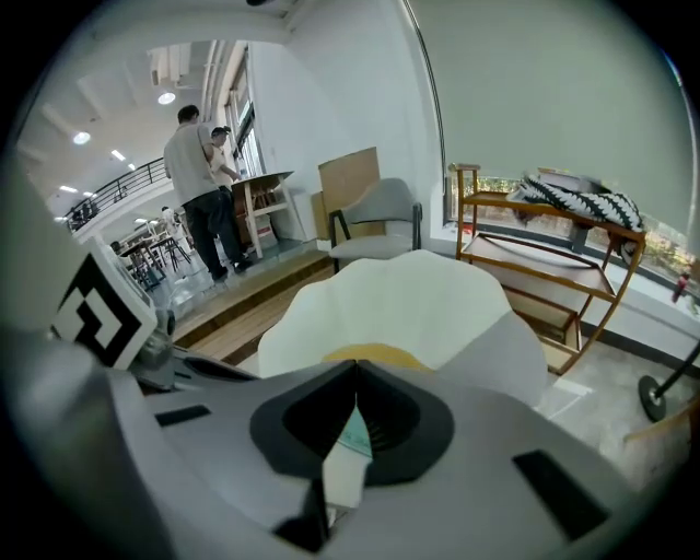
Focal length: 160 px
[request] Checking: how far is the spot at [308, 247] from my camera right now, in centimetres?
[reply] Roughly 175.1 cm.
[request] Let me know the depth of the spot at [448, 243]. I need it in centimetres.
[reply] I'd say 89.2 cm.
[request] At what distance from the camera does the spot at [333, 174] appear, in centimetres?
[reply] The camera is 124.6 cm from the spot at [333, 174].
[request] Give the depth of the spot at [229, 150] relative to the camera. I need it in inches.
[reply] Approximately 139.9 in.
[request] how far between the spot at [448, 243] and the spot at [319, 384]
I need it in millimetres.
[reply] Somewhere around 1042 mm.
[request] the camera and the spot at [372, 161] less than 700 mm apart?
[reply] No
